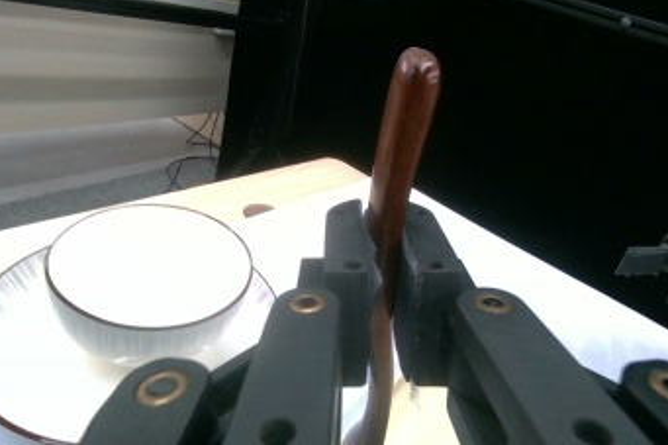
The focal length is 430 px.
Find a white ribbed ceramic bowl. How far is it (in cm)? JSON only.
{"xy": [149, 269], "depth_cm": 29.9}
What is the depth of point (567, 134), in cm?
113.0
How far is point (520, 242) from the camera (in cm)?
127.0
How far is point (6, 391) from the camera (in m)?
0.220
